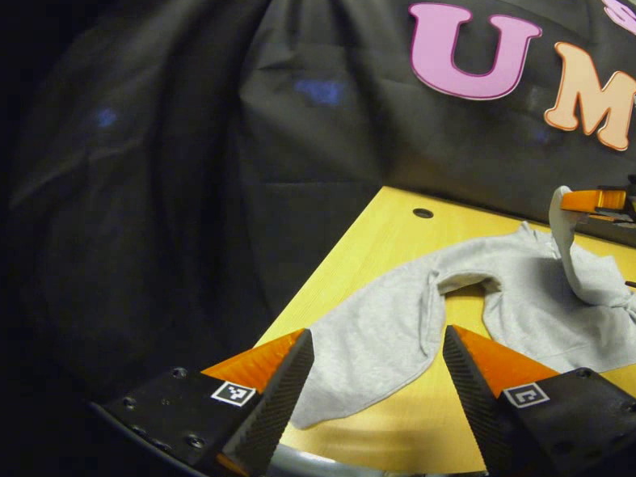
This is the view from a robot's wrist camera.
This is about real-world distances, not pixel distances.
> Distance from pixel (230, 129) to pixel (447, 256)? Answer in a sentence.
The actual distance between pixel (447, 256) and pixel (230, 129) is close to 59.3 cm.
> what is distance of pixel (470, 44) to the camera
Answer in a sentence.
Seen from the camera, pixel (470, 44) lies at a depth of 36.3 cm.
> Pixel (426, 139) closer than 30 cm to the lens? Return a boolean.
False
> For pixel (447, 256) and pixel (230, 129), whose distance to the camera is larger? Answer in a sentence.
Between pixel (230, 129) and pixel (447, 256), the one that lies farther from the camera is pixel (230, 129).
> What's the 3D distance pixel (478, 192) to pixel (426, 139)? Answer in a sentence.
Taking depth into account, pixel (478, 192) and pixel (426, 139) are 22.6 cm apart.
